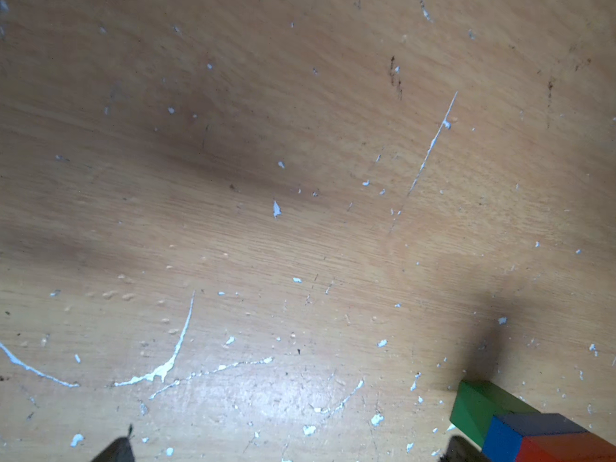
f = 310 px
Q1. What's the camera's distance to the blue brick at pixel (509, 427) in m? Roughly is fine. Just the number.
A1. 0.18

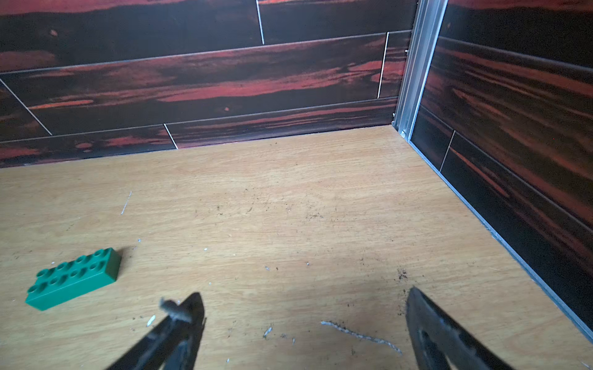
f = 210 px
Q2. What's the camera's distance to the teal brick at pixel (62, 283) in m? Roughly is fine. Just the number.
A2. 0.21

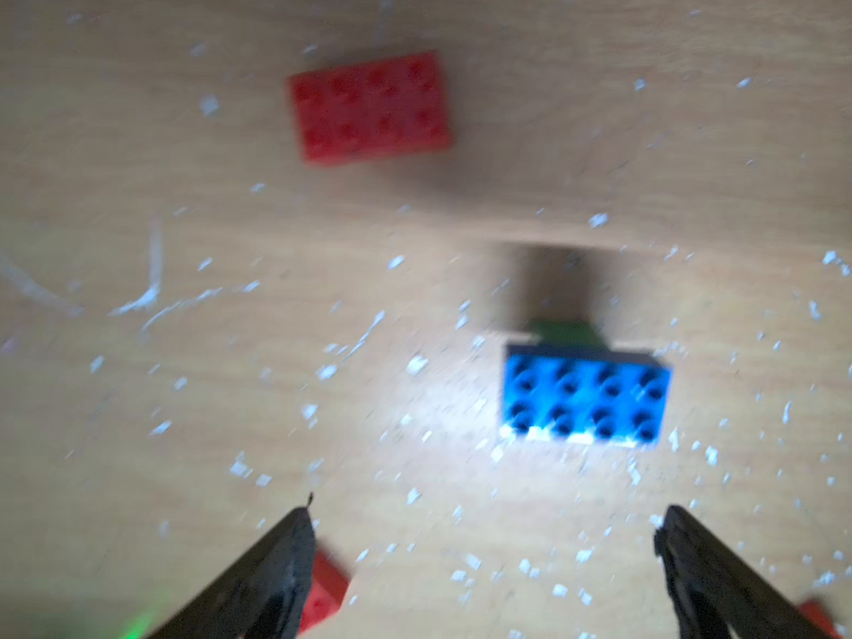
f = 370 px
Q3. What's the camera's distance to the long red studded plastic brick at pixel (370, 110) in m? Roughly is fine. Just the number.
A3. 0.15

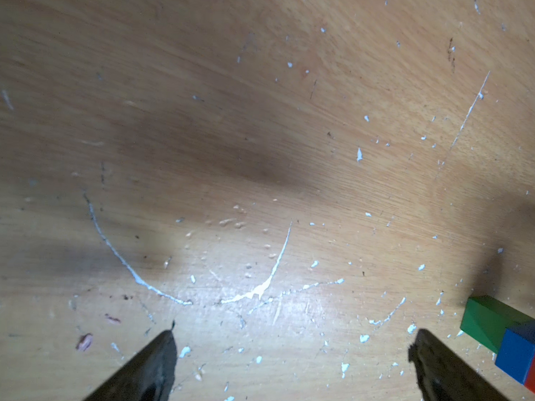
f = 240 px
Q4. What's the camera's distance to the blue brick at pixel (525, 335) in m? Roughly is fine. Just the number.
A4. 0.18

